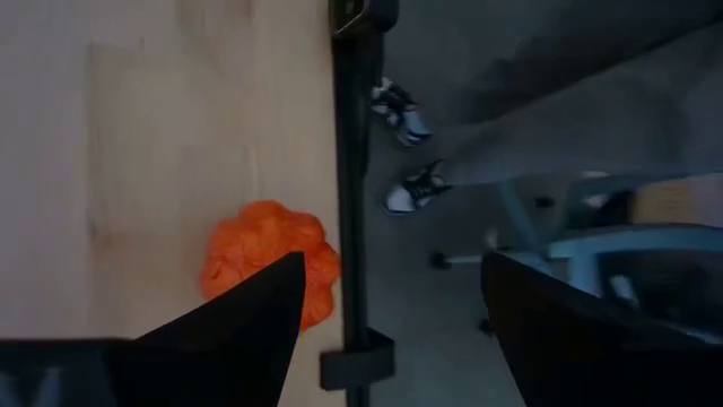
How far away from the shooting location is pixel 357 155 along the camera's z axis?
0.286 m

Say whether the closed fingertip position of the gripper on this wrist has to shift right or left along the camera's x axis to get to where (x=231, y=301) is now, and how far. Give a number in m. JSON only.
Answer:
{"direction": "left", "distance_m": 0.036}

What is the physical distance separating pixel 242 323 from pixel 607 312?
67 millimetres

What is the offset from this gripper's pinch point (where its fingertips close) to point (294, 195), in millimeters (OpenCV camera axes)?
(-60, -28, 154)

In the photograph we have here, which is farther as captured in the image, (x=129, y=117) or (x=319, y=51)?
(x=319, y=51)

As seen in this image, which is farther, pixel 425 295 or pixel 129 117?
pixel 425 295

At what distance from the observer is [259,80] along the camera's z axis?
9.95 inches

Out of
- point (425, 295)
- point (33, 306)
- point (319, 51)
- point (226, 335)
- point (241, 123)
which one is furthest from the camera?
point (425, 295)

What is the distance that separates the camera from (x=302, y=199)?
0.267 m

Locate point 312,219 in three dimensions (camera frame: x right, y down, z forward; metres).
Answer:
(-0.031, 0.008, 0.222)

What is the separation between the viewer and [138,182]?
0.707ft

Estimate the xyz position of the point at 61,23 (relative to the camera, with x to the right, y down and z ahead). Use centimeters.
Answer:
(-16.6, -10.1, 19.9)

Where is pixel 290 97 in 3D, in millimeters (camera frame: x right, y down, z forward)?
(-53, -79, 264)

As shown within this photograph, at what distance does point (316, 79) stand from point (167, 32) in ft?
0.329

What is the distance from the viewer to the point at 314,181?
0.893ft

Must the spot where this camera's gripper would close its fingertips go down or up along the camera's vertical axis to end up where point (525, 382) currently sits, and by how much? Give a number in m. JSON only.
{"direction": "down", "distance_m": 0.021}

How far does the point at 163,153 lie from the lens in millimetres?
223

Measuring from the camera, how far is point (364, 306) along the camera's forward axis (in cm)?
29.4

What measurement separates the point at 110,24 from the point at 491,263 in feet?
0.805

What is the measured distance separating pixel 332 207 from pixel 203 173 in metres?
0.093

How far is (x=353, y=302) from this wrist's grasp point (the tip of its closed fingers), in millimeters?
186

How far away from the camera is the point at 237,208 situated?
244 millimetres

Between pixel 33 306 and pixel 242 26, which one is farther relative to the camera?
pixel 242 26

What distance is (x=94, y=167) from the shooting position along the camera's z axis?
205 mm

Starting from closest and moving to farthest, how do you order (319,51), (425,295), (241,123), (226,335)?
(226,335) < (241,123) < (319,51) < (425,295)

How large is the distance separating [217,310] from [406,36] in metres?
1.228

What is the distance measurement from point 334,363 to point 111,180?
190 millimetres
